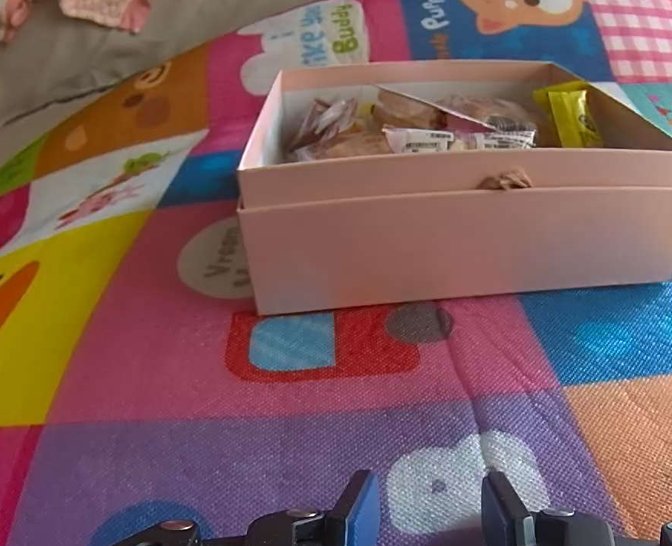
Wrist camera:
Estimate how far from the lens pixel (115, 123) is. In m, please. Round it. 0.54 m
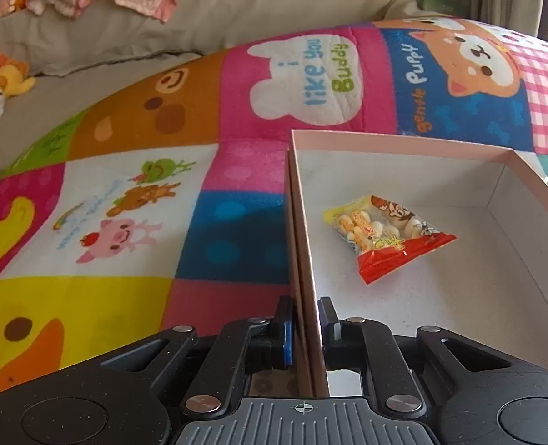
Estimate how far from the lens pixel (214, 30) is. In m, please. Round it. 0.88 m
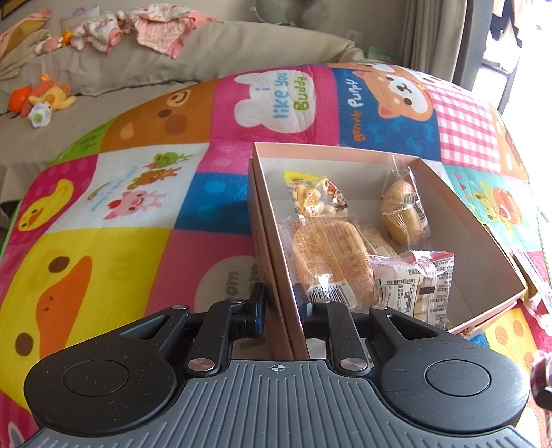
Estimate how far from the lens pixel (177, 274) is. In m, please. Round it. 0.19 m
